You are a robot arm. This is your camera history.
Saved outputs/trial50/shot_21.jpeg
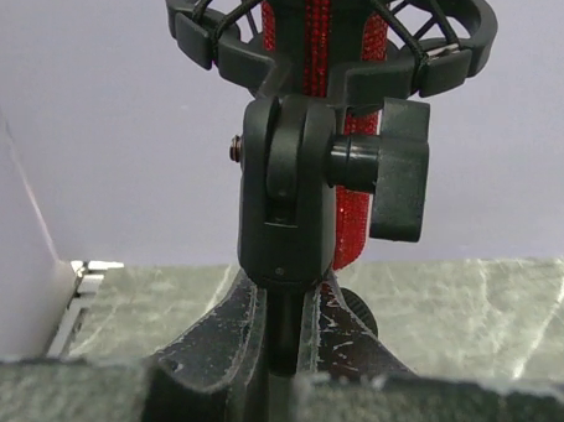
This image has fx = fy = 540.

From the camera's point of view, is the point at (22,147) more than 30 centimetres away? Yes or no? Yes.
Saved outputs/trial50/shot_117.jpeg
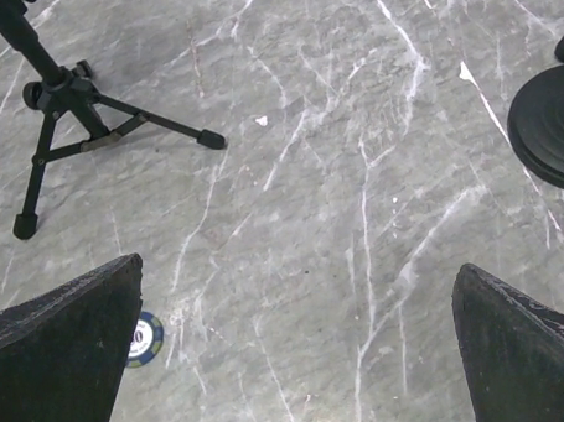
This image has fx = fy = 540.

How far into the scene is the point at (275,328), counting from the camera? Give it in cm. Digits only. 37.2
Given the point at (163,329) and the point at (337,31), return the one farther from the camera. point at (337,31)
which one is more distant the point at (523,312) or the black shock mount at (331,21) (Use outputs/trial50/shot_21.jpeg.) point at (523,312)
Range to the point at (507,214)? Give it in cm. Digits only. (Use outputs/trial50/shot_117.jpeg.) 37.8
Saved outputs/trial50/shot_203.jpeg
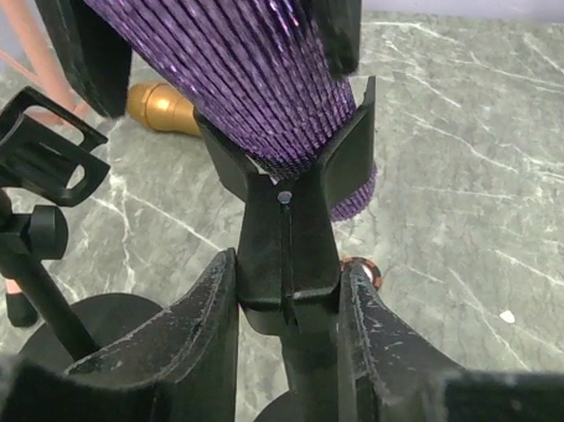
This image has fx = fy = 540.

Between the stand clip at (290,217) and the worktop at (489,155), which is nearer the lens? stand clip
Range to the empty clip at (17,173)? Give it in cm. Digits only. 24.3
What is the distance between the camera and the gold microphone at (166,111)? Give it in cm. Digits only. 52.8
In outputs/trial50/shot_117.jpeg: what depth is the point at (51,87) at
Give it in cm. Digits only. 39.7
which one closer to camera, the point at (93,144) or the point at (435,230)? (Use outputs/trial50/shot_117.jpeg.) point at (435,230)
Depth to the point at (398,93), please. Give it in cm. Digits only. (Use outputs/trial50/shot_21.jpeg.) 13.0
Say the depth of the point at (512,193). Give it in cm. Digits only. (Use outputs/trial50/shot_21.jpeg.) 43.5
